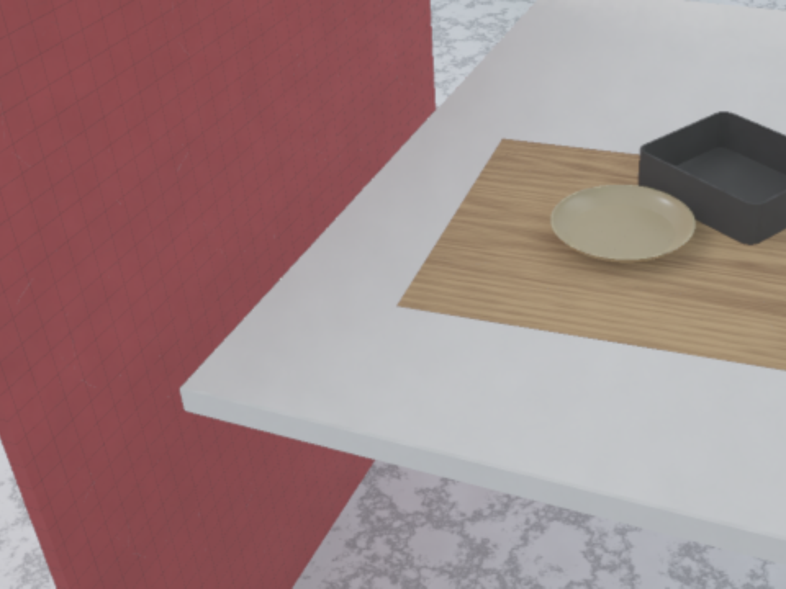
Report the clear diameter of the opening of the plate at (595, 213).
About 0.14 meters.
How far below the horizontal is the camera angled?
About 35°.
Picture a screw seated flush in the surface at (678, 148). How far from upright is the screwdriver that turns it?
About 90°.
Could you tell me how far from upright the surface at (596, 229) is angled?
About 90°.
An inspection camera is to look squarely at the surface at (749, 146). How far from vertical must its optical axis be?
About 89°.
